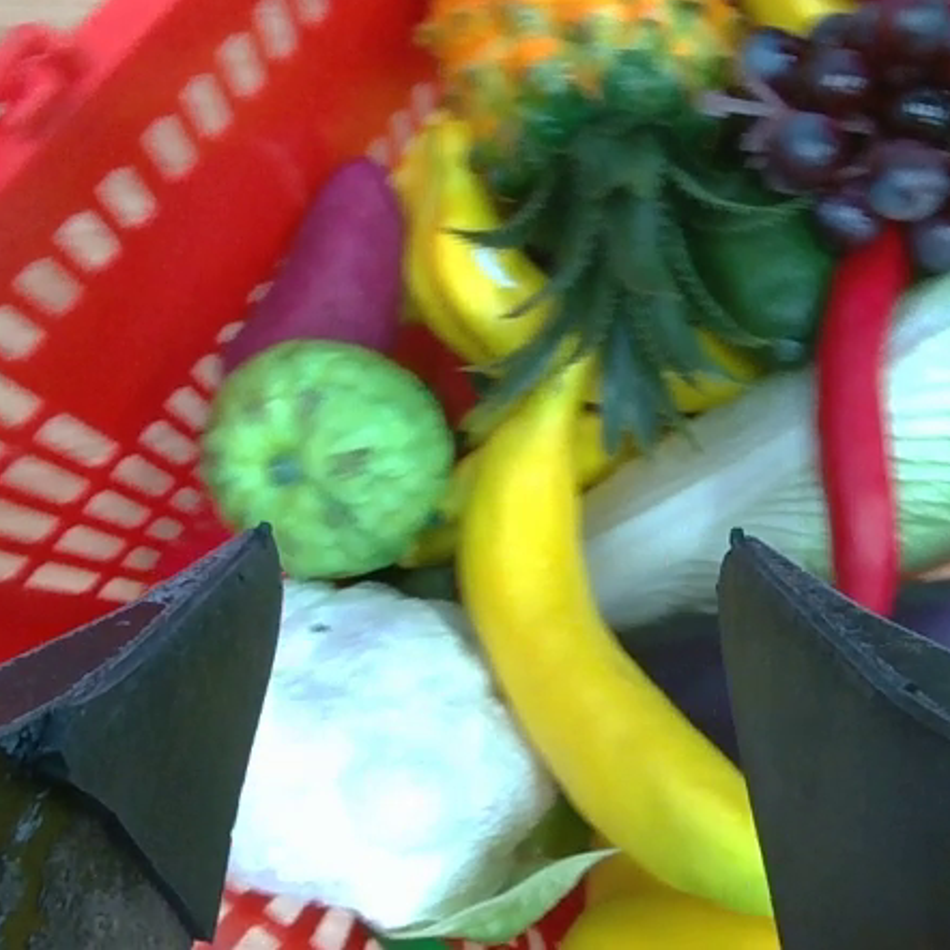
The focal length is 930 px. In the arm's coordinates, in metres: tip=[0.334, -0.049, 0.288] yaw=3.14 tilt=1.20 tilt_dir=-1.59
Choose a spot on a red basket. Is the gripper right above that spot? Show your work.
Red basket: at (11, 349)
Going straight down, the gripper lands at: (483, 629)
Gap right in the picture ≈ -0.122 m
Gap up in the picture ≈ 0.065 m
Picture right, in the arm's axes = (cos(yaw), sin(yaw)) = (cos(3.14), sin(3.14)) = (-1.000, 0.002)
Picture up, in the arm's axes = (-sin(yaw), cos(yaw)) = (-0.002, -1.000)
Move = gap right × picture right + gap up × picture up = -0.122 × (-1.000, 0.002) + 0.065 × (-0.002, -1.000) = (0.122, -0.065) m
Target = tip + move = (0.334, -0.049) + (0.122, -0.065) = (0.456, -0.114) m
Distance to move = √(0.122² + (-0.065)²) = 0.138 m
Lined up (within 0.02 m)? 0.138 ≥ 0.02, so no
